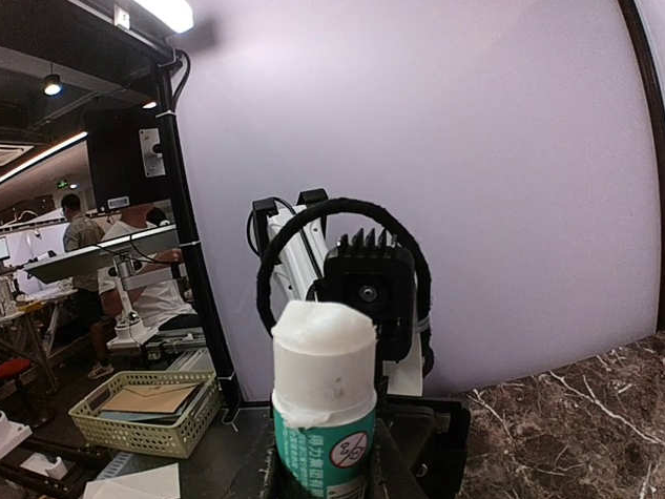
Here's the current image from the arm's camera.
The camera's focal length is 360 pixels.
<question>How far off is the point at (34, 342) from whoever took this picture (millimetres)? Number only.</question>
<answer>2268</answer>
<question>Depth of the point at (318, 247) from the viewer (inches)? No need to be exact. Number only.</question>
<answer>15</answer>
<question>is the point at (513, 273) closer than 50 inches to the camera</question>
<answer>yes</answer>
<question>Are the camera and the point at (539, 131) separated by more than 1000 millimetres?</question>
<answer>no</answer>
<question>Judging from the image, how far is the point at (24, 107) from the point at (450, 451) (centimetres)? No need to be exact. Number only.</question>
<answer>434</answer>
